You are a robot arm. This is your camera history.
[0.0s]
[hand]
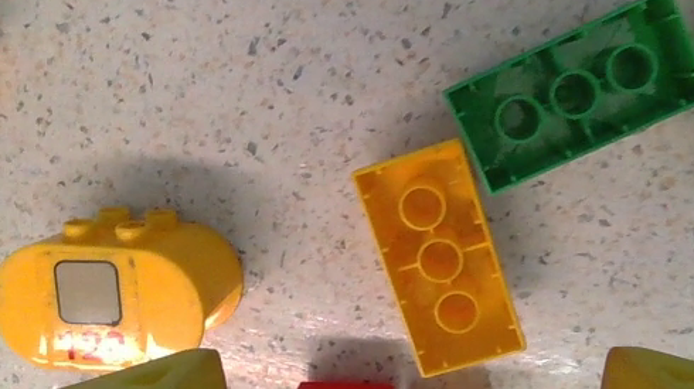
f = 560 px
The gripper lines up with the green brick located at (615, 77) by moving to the right.
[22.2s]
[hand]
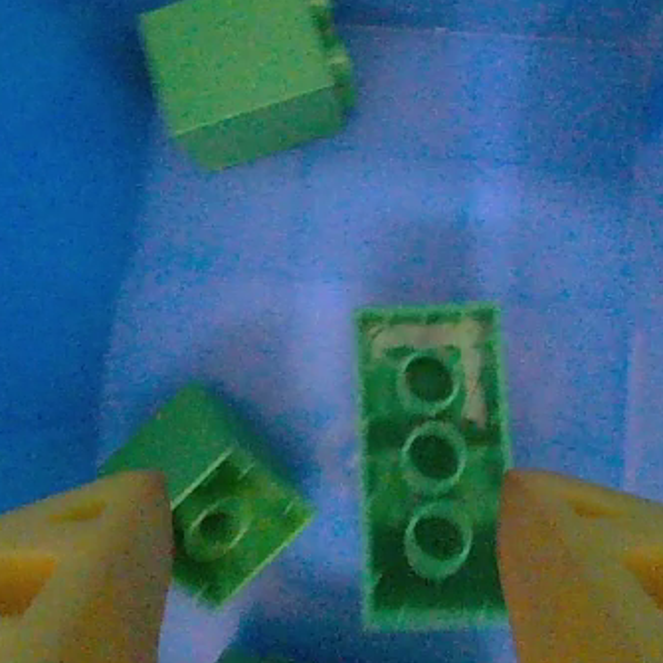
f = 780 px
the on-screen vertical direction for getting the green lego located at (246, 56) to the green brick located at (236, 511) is down
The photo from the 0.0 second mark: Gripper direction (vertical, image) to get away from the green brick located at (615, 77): down.
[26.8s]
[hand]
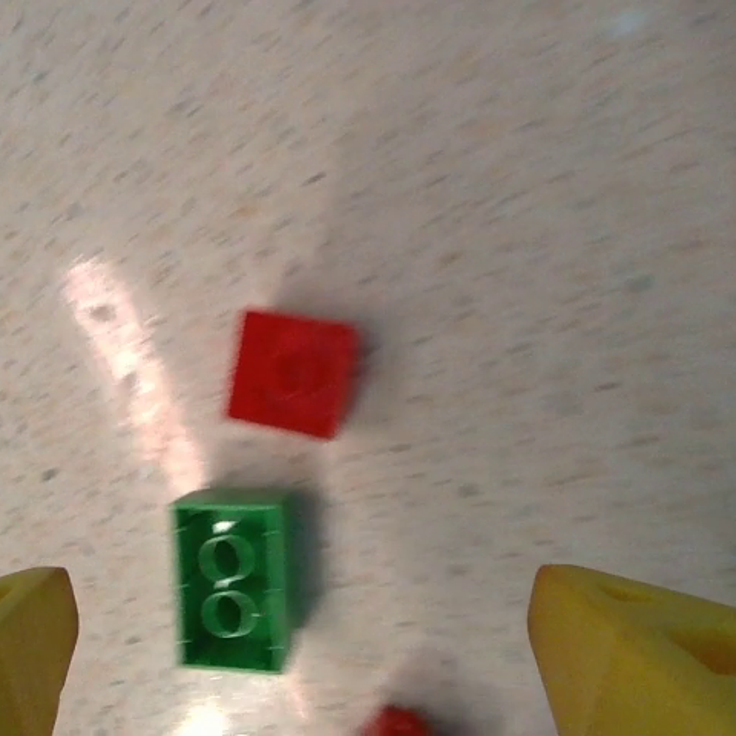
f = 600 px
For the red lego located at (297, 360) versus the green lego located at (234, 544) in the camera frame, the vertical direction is up.
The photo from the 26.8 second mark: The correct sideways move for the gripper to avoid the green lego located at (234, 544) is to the right.
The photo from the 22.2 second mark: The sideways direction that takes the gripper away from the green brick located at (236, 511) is right.
